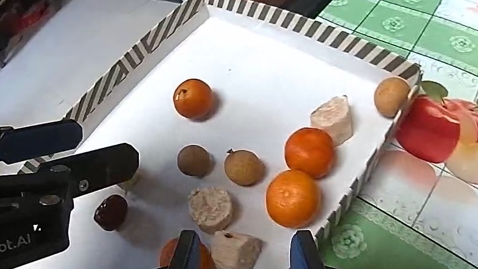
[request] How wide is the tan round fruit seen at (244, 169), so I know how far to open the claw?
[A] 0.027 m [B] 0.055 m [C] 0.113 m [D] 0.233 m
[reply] A
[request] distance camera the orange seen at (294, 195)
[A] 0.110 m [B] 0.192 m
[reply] B
